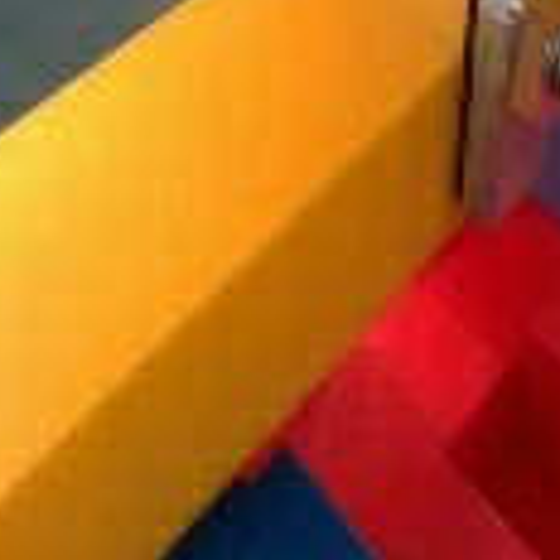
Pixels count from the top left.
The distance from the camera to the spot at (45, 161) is 11 centimeters.
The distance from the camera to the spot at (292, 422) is 20 centimeters.
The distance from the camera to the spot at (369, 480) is 19 centimeters.
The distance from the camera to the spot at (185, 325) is 9 centimeters.
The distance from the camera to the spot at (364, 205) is 11 centimeters.
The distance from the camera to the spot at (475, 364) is 19 centimeters.
